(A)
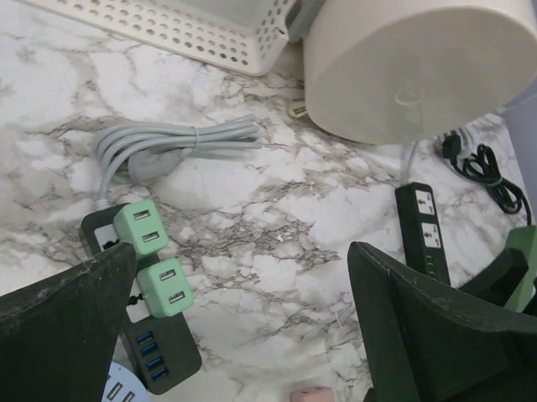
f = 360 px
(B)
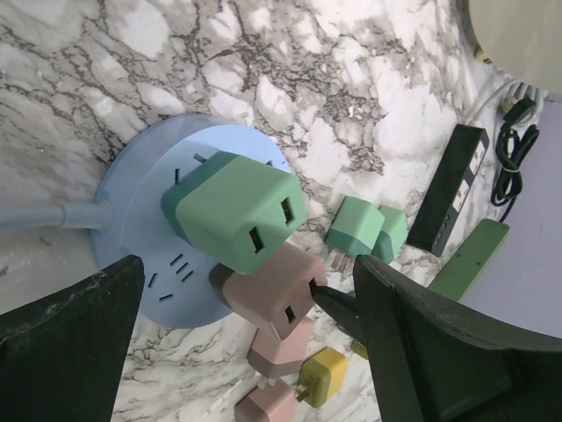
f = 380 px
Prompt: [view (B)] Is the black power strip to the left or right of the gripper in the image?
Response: right

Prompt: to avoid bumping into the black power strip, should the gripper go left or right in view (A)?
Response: left

